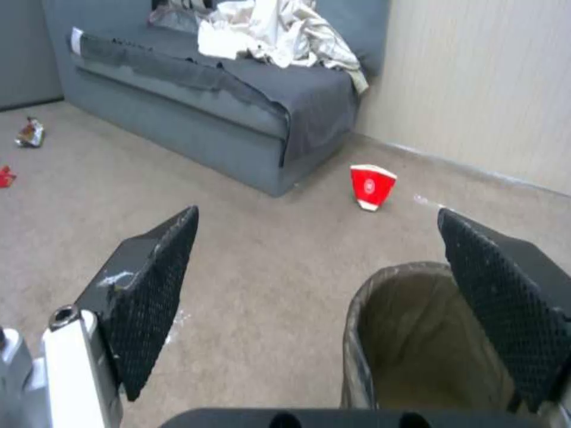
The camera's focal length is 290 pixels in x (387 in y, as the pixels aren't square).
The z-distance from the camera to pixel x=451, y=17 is 1207 millimetres.
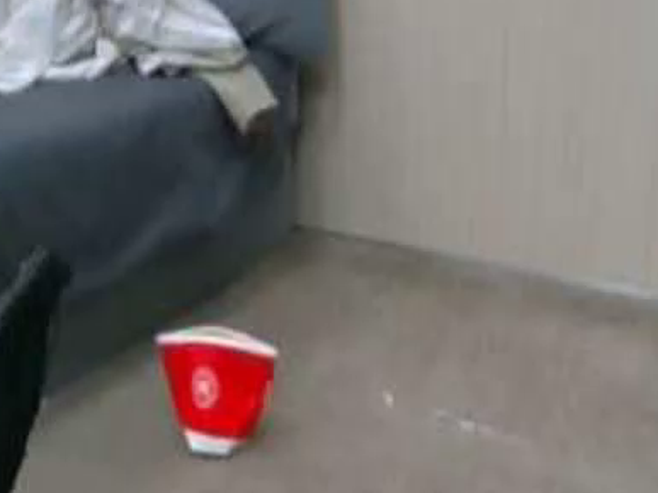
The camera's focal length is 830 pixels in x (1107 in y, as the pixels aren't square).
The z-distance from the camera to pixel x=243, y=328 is 1277 millimetres.
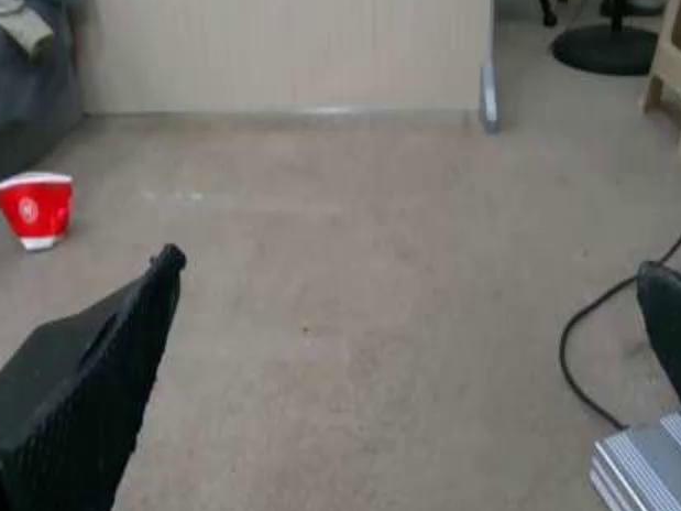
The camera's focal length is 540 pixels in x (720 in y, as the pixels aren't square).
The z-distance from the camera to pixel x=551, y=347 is 773 millimetres.
